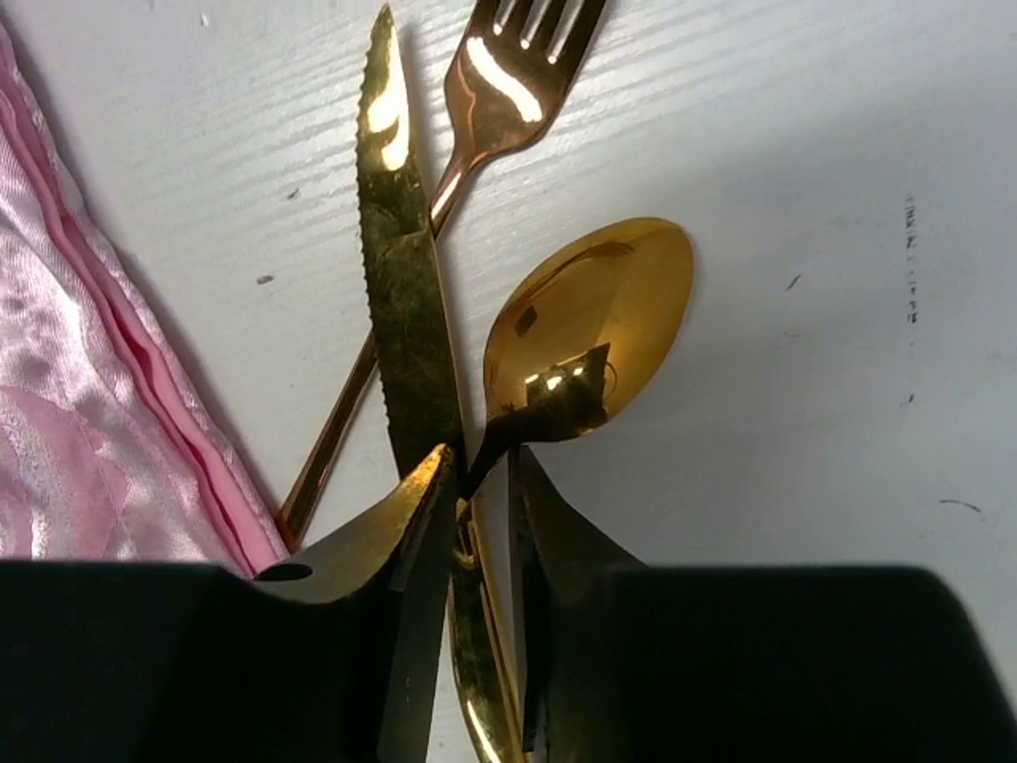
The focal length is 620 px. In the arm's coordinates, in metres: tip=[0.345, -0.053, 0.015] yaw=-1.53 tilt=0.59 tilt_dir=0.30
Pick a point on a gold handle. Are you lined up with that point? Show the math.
Gold handle: at (472, 638)
Going straight down, the gripper lands at: (483, 458)
Offset right in the image ≈ -0.003 m
Offset up in the image ≈ -0.054 m
Image right, in the arm's axes = (cos(yaw), sin(yaw)) = (cos(-1.53), sin(-1.53)) = (0.041, -0.999)
Image up, in the arm's axes = (-sin(yaw), cos(yaw)) = (0.999, 0.041)
Move = offset right × image right + offset up × image up = -0.003 × (0.041, -0.999) + (-0.054) × (0.999, 0.041) = (-0.054, 0.001) m
Goal = tip + move = (0.345, -0.053) + (-0.054, 0.001) = (0.291, -0.052) m
Length of the move = √((-0.054)² + 0.001²) = 0.054 m
Lined up (within 0.02 m)? 0.054 ≥ 0.02, so no
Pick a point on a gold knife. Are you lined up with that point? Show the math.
Gold knife: at (399, 256)
Going straight down, the gripper lands at: (483, 458)
Offset right in the image ≈ -0.018 m
Offset up in the image ≈ 0.048 m
Image right, in the arm's axes = (cos(yaw), sin(yaw)) = (cos(-1.53), sin(-1.53)) = (0.041, -0.999)
Image up, in the arm's axes = (-sin(yaw), cos(yaw)) = (0.999, 0.041)
Move = offset right × image right + offset up × image up = -0.018 × (0.041, -0.999) + 0.048 × (0.999, 0.041) = (0.047, 0.020) m
Goal = tip + move = (0.345, -0.053) + (0.047, 0.020) = (0.392, -0.033) m
Length of the move = √(0.047² + 0.020²) = 0.051 m
Lined up (within 0.02 m)? 0.051 ≥ 0.02, so no
